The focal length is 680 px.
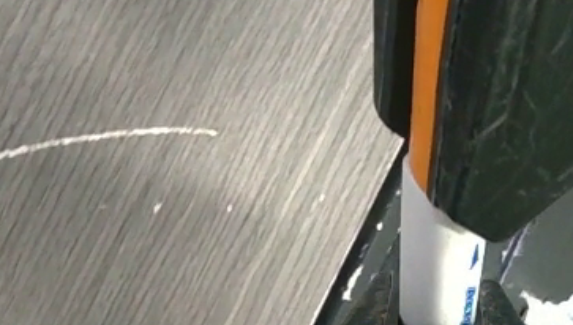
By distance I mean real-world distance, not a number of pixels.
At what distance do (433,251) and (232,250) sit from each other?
6.02 inches

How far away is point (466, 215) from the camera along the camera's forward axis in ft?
0.247

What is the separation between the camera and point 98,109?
229mm

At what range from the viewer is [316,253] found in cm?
25.1

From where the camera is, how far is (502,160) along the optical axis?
70 mm

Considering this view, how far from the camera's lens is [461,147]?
6.9 centimetres

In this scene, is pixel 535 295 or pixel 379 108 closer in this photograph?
pixel 379 108

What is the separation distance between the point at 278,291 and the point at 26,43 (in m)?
0.111

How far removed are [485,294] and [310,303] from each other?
138mm

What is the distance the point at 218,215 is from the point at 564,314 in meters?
0.156

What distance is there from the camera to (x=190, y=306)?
241 mm

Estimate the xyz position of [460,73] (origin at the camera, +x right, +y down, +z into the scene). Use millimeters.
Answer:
(17, -9, 65)

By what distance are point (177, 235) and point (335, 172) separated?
0.058 meters

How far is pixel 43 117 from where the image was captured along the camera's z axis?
8.89 inches

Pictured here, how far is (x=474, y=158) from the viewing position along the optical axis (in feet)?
0.228

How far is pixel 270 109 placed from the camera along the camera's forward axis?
0.798 feet

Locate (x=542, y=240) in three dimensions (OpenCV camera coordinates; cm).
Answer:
(10.7, 3.3, 27.3)

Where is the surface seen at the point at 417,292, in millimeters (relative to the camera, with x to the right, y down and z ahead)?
(20, 20, 103)

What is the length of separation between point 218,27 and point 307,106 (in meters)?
0.039

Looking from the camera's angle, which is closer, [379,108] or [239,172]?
[379,108]

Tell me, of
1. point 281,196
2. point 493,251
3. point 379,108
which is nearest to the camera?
point 379,108

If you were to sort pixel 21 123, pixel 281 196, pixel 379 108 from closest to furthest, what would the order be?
1. pixel 379 108
2. pixel 21 123
3. pixel 281 196
